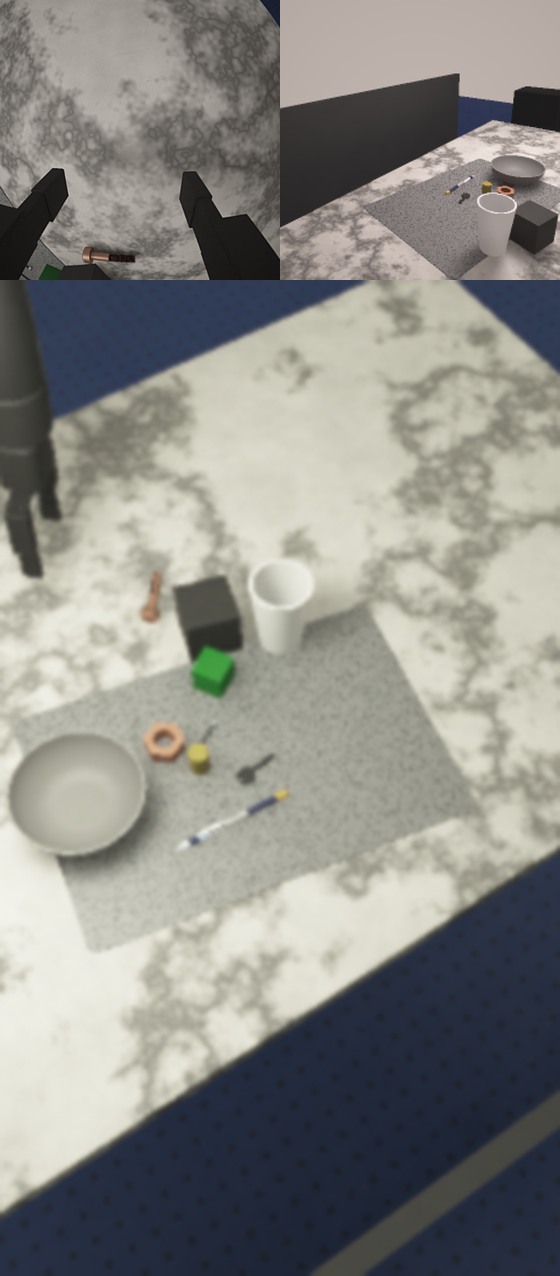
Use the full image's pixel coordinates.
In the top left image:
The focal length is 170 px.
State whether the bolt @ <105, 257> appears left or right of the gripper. Left.
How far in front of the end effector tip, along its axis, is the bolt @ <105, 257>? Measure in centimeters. 3.2 centimeters.
